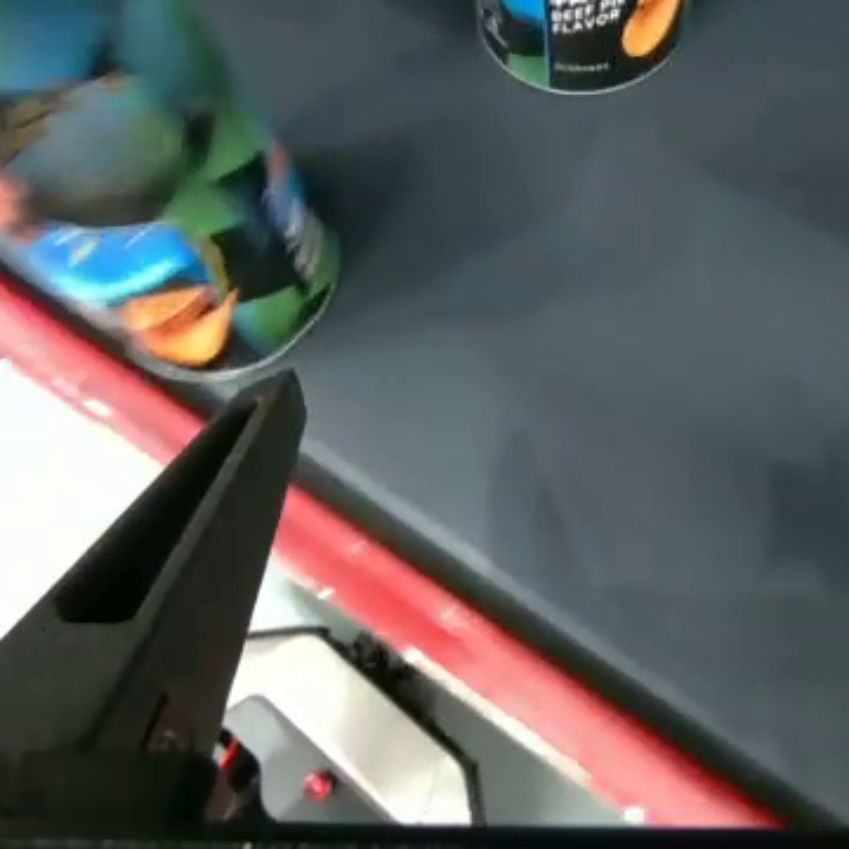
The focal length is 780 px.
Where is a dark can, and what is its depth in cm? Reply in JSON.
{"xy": [578, 45], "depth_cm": 20.8}
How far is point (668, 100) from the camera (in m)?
0.22
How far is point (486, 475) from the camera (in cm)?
18.5
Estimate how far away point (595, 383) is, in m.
0.19
